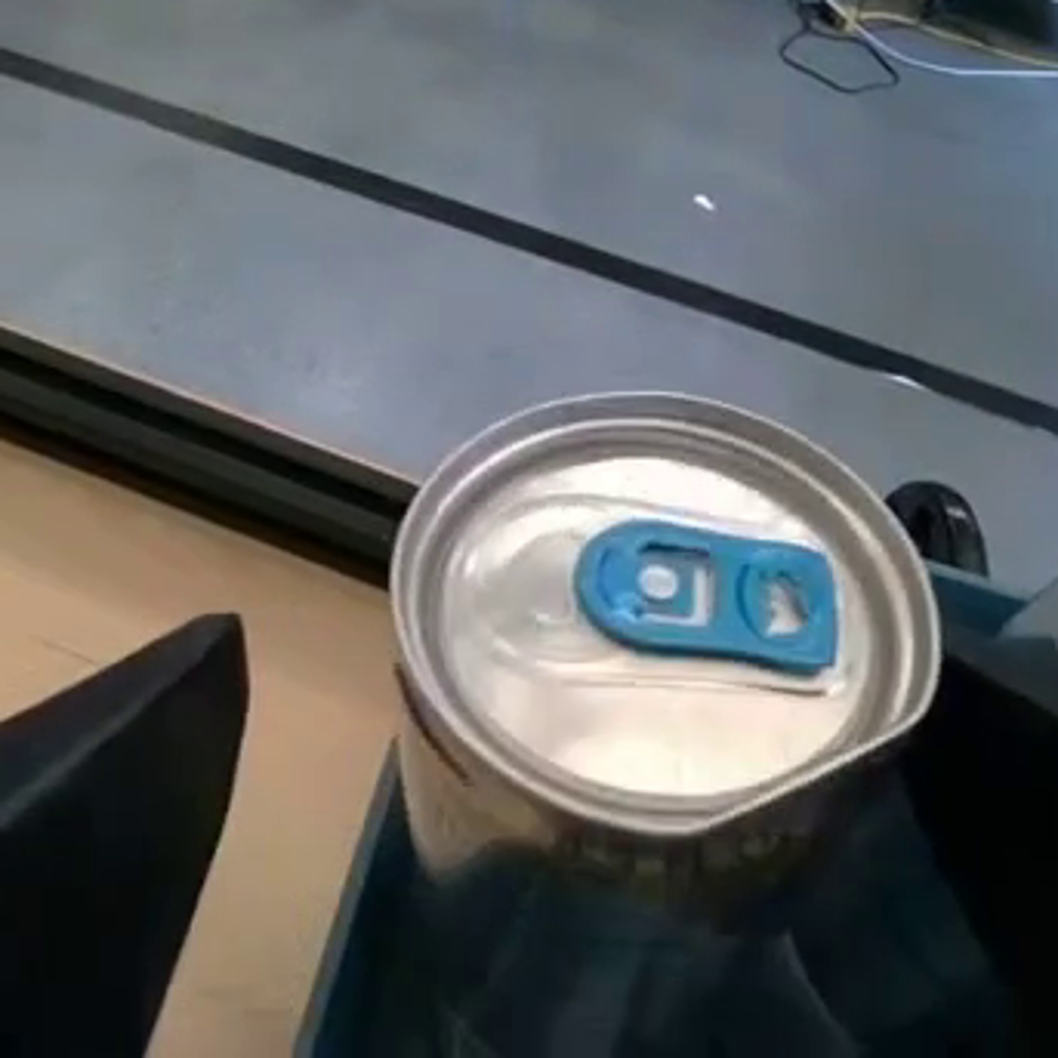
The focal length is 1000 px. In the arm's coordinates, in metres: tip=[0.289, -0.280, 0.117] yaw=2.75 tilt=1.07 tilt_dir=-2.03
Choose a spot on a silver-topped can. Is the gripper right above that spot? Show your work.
Silver-topped can: pixel (664, 615)
Where the gripper would land: (587, 673)
Gap right in the image ≈ 0.004 m
Gap up in the image ≈ -0.004 m
Image right, in the arm's axes = (cos(yaw), sin(yaw)) = (cos(2.75), sin(2.75)) = (-0.924, 0.382)
Image up, in the arm's axes = (-sin(yaw), cos(yaw)) = (-0.382, -0.924)
Move = gap right × image right + gap up × image up = 0.004 × (-0.924, 0.382) + (-0.004) × (-0.382, -0.924) = (-0.002, 0.005) m
Target = tip + move = (0.289, -0.280) + (-0.002, 0.005) = (0.287, -0.275) m
Distance to move = √((-0.002)² + 0.005²) = 0.005 m
Lined up (within 0.02 m)? 0.005 < 0.02, so yes
